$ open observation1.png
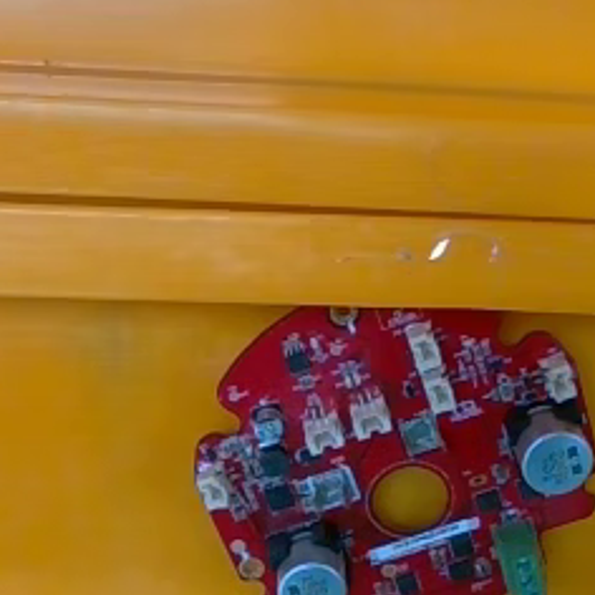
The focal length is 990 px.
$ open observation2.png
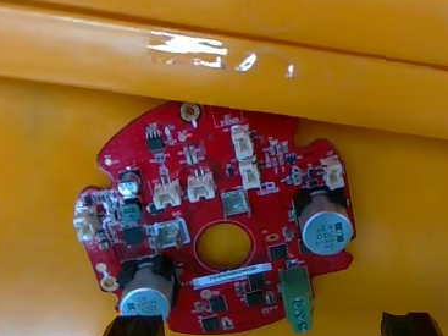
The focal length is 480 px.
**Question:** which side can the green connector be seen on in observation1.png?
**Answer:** right

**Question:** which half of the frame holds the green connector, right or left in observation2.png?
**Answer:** right

